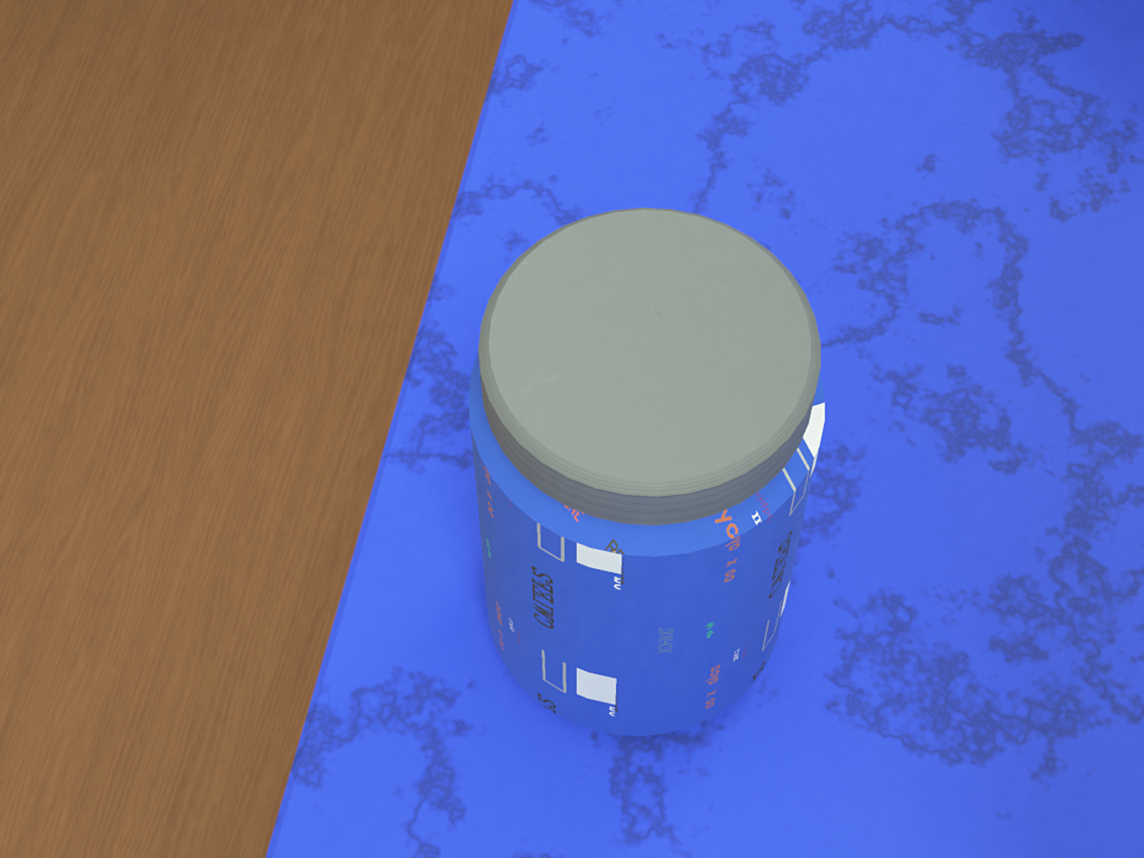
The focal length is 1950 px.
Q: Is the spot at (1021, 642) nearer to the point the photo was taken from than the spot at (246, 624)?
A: yes
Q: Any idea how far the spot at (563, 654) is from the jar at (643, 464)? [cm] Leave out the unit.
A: 7.5
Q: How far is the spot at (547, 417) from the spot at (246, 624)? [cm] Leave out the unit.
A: 117.6
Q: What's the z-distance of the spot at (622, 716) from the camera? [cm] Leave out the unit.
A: 42.1
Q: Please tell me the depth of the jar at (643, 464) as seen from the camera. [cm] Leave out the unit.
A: 34.0
